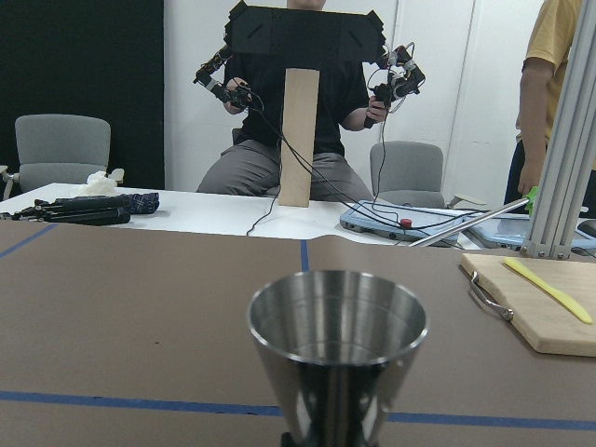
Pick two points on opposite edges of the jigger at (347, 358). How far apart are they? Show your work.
Real size ≈ 6.3 cm
Endpoints: (262, 358), (412, 358)
Apparent size = 412 - 262 = 150 px
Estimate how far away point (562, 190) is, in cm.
66.3
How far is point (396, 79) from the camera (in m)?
1.223
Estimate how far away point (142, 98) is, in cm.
230.3
